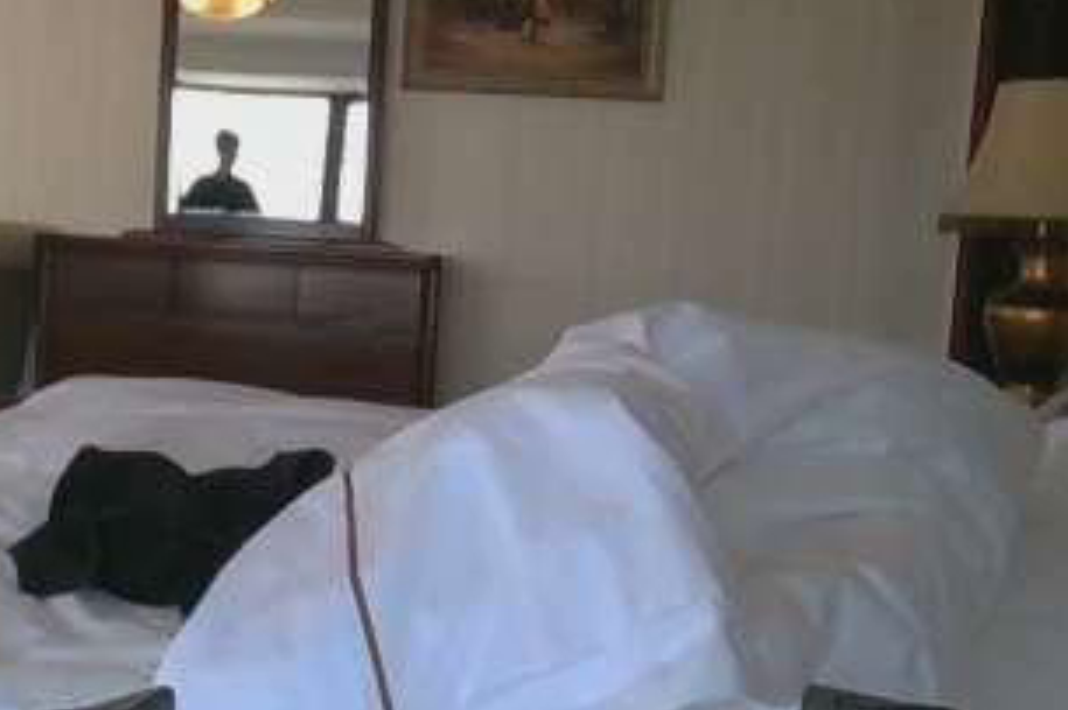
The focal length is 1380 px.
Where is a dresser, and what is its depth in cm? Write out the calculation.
Position in the image: (334, 320)
Opposite edges: (37, 303), (436, 327)
Span in pixels = √((436 − 37)² + (327 − 303)²) = 400 px
Actual span ≈ 111.8 cm
Depth = focal length × actual span / span in pixels = 1380 × 111.8 / 400 = 385.7 cm
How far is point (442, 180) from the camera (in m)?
4.226
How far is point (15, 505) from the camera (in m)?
1.275
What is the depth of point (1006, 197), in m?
2.808
